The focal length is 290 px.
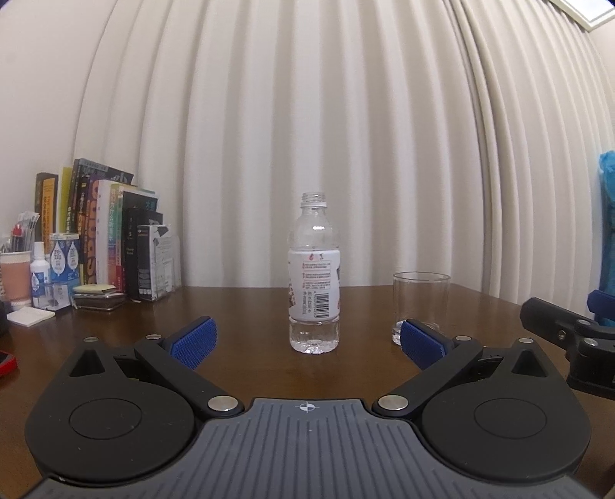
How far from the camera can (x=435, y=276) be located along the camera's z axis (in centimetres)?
35.6

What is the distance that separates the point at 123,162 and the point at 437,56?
1054mm

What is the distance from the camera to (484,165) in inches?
28.50

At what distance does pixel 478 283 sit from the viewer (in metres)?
0.75

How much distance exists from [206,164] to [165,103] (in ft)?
0.80

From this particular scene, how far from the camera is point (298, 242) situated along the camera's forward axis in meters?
0.31

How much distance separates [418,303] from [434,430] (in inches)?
11.10

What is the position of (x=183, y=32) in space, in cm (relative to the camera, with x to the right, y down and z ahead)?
(-39.4, -73.1, 64.1)

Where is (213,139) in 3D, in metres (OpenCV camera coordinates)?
(-0.247, -0.325, 0.689)

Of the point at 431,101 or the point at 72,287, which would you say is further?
the point at 431,101

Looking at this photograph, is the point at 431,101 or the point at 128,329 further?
the point at 431,101

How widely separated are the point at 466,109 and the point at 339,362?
875mm

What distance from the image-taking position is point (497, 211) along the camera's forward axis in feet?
2.27

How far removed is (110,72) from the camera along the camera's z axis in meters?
0.63

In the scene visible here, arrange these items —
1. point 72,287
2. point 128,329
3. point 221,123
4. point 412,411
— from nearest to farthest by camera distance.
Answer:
point 412,411 < point 128,329 < point 72,287 < point 221,123

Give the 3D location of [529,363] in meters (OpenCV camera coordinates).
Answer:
(0.077, 0.035, 0.073)

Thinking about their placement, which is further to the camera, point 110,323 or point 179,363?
point 110,323

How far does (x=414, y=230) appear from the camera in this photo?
75.9 centimetres

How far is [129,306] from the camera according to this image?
1.525 ft

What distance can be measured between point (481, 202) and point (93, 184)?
0.99 meters

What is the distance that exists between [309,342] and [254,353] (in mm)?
65

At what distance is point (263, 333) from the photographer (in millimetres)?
382

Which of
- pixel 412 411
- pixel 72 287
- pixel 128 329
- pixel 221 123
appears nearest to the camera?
pixel 412 411
